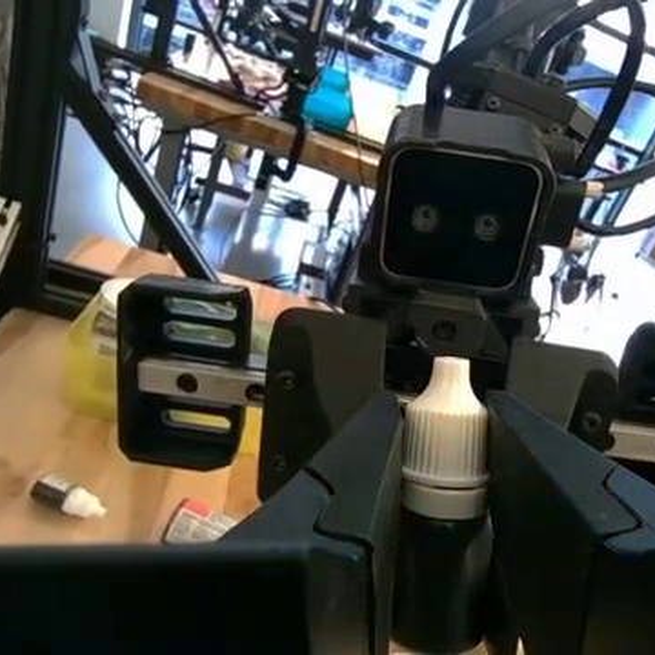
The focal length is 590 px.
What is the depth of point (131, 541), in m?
0.406
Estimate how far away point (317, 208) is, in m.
2.959
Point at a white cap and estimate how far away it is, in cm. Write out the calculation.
Position in the image: (446, 417)
Edge pixels: (445, 357), (445, 486)
Size in pixels = 486 − 357 = 129 px
Physical size ≈ 2.1 cm
Distance from the camera = focal length × physical size ÷ size in pixels = 590 × 2.1 ÷ 129 = 9.6 cm
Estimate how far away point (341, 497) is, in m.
0.067
